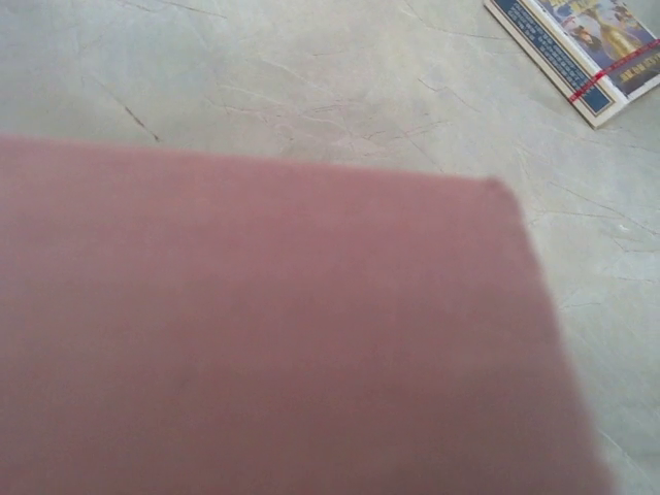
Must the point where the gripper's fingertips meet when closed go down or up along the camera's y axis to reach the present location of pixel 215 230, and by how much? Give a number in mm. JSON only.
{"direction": "up", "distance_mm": 41}

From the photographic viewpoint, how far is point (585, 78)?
19.0 centimetres

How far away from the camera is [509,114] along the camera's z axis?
0.615 feet

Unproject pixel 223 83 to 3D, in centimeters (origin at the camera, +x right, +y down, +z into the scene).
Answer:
(-3.9, -6.4, 15.5)

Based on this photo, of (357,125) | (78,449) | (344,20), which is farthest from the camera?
(344,20)

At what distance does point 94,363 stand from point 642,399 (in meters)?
0.185

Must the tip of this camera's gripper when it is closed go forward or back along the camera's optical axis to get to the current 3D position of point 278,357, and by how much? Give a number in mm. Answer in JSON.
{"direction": "forward", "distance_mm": 22}

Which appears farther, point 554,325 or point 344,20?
point 344,20

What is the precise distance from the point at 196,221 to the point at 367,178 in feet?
0.211

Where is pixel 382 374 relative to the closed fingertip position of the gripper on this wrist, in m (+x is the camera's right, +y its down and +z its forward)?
(0.015, 0.002, 0.027)

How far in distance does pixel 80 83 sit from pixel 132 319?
0.293 ft

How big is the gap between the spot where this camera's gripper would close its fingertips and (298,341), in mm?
28

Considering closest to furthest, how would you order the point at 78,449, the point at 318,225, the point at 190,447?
the point at 190,447 → the point at 78,449 → the point at 318,225

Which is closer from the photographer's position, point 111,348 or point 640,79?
point 111,348

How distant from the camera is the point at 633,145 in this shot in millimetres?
202

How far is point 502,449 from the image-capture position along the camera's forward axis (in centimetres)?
6.1

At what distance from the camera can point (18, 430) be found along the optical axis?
0.096 metres

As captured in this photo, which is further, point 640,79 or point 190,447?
point 640,79

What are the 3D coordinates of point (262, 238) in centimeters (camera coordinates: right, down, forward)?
(-2.0, -0.3, 13.0)

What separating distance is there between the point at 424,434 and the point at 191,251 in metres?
0.084

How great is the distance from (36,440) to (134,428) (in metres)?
0.021

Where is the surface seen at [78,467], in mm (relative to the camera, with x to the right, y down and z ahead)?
(-57, 51, 93)

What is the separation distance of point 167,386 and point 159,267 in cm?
3.4

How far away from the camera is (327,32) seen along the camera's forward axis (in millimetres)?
178

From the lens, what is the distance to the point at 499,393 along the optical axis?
13.0 centimetres

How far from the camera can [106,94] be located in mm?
141

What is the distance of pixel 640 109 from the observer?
0.214m
